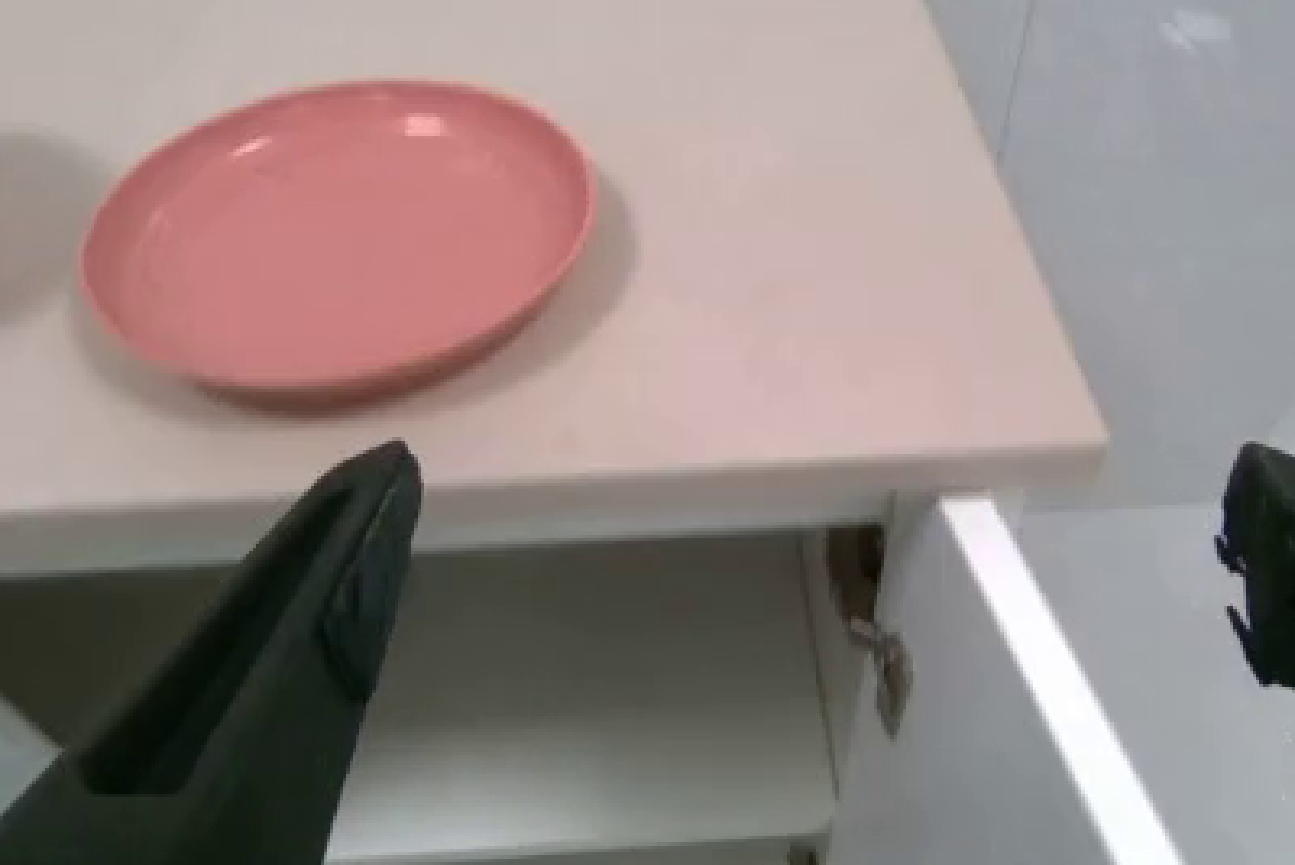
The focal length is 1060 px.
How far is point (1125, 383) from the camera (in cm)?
114.8
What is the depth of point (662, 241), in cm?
36.5
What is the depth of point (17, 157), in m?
0.400
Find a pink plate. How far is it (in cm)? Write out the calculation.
Position in the image: (335, 241)
Endpoints: (84, 284), (592, 199)
Apparent size = √((592 − 84)² + (284 − 199)²) = 515 px
Physical size ≈ 16.1 cm
Distance from the camera = focal length × physical size ÷ apparent size = 1060 × 16.1 ÷ 515 = 33.1 cm
